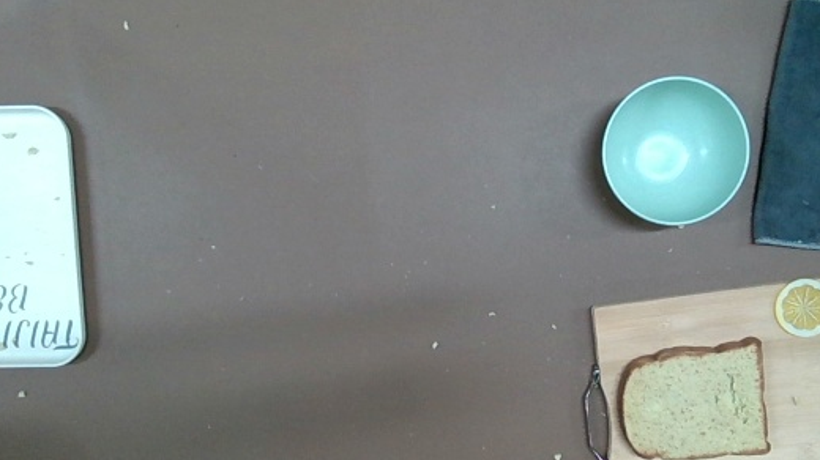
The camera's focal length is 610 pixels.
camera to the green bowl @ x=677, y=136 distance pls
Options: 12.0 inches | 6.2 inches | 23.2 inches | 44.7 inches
23.2 inches
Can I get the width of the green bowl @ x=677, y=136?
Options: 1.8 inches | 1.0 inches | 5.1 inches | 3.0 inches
5.1 inches
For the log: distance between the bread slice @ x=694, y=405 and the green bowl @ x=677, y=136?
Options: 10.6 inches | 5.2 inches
10.6 inches
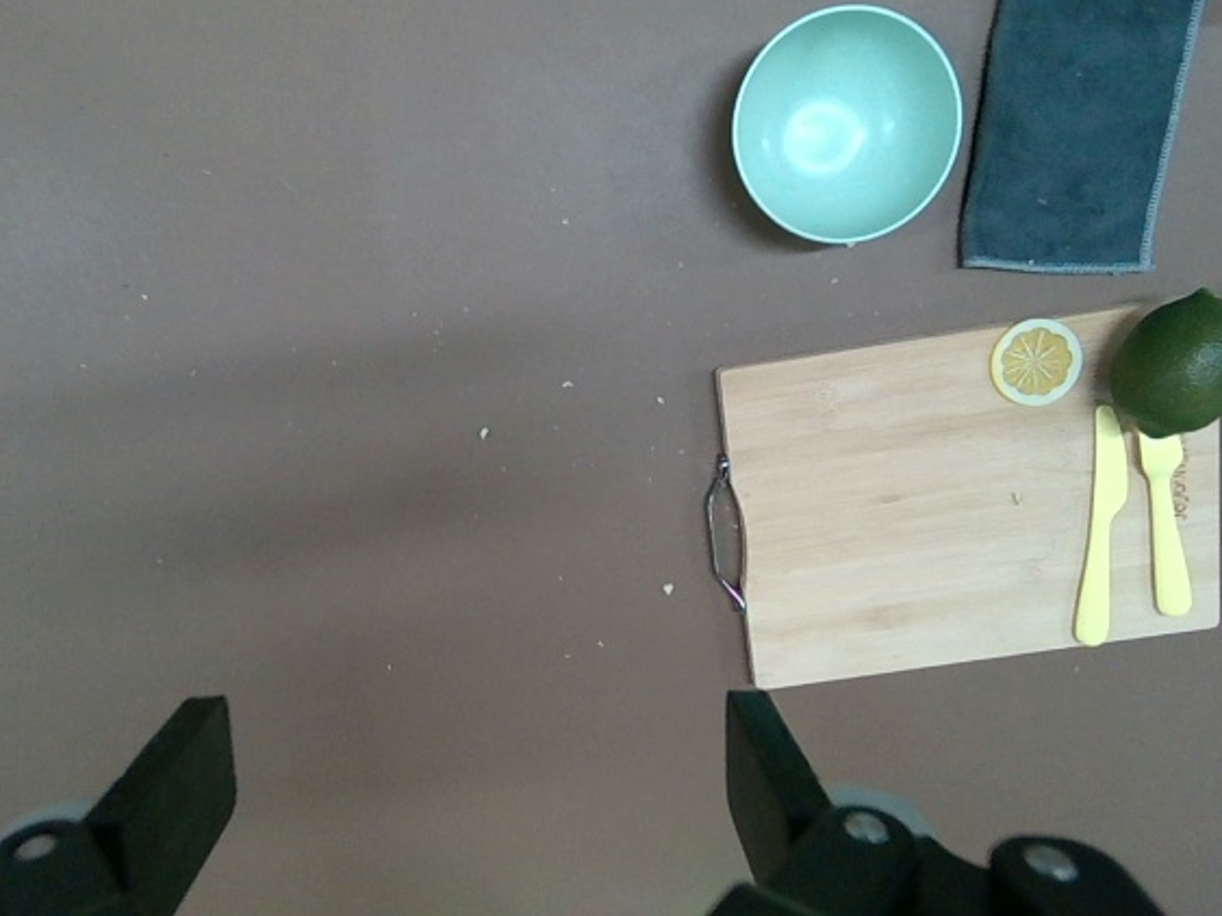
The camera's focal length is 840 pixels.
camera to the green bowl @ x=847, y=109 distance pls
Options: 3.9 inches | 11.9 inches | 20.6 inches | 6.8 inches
20.6 inches
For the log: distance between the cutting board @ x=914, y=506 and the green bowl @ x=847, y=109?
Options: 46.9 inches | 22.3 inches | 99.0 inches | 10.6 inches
10.6 inches
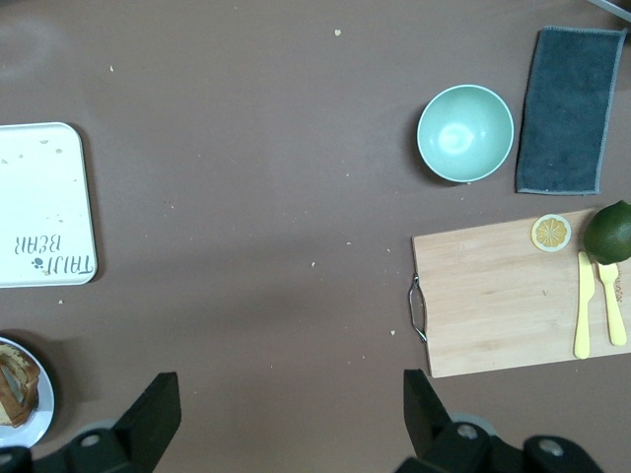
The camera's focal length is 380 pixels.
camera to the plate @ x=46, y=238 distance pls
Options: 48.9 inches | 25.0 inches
25.0 inches
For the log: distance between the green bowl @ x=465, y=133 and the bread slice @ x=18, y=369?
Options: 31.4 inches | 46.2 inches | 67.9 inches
31.4 inches
